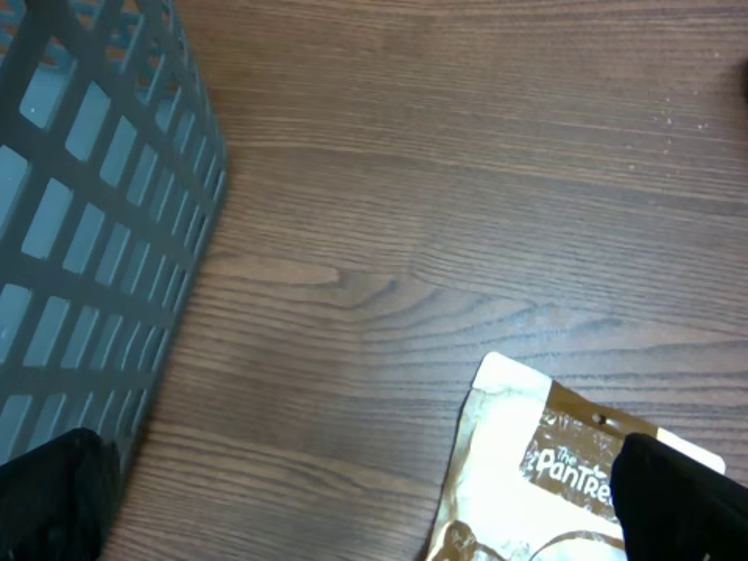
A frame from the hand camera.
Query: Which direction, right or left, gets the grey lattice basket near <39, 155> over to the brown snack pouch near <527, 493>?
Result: Right.
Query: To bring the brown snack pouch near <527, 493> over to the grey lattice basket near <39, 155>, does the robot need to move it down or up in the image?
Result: Up.
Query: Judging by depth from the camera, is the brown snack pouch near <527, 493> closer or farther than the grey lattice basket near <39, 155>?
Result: Farther.
